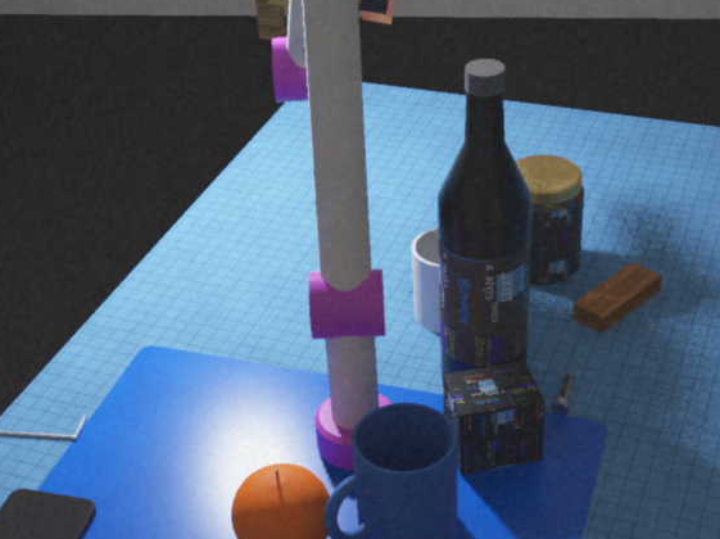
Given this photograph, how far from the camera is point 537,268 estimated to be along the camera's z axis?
3.972 feet

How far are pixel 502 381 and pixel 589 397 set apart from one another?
0.382ft

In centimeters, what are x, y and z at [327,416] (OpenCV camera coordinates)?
(-2.7, 12.2, 103.3)

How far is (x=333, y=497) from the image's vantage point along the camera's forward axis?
2.960ft

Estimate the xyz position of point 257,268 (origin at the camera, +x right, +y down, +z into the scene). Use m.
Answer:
(-0.105, -0.001, 1.277)

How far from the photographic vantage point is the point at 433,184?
139.5 cm

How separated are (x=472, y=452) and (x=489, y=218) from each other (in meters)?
0.19

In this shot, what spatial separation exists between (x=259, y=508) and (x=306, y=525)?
0.04 metres

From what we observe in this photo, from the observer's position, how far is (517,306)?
104.4 centimetres

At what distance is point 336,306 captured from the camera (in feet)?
3.10

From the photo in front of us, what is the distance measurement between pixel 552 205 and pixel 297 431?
1.064 feet

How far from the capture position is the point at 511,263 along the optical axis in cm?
101.4

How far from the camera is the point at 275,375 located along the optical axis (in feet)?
3.72

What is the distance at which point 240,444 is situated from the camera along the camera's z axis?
1062mm

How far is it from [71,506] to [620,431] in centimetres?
45.7

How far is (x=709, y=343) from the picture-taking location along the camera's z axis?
44.90 inches

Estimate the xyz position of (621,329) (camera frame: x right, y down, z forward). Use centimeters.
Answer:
(24.3, 5.6, 116.4)

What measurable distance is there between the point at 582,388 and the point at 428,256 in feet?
0.65
